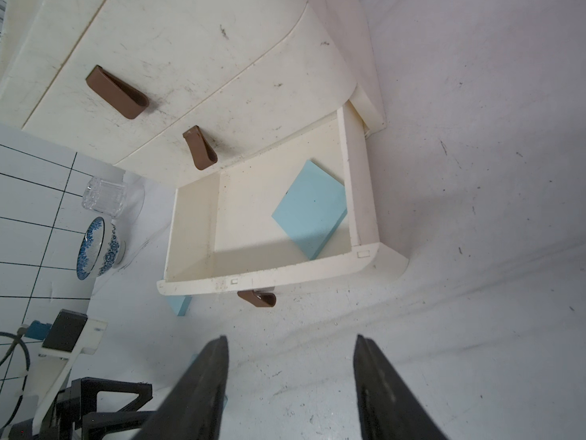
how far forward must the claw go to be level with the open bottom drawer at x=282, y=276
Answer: 4.1 in
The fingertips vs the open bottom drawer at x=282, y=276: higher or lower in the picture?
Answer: lower
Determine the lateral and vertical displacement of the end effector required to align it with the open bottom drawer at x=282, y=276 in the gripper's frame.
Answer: left: 0.3 in / down: 2.3 in
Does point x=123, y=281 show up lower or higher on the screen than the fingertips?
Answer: higher
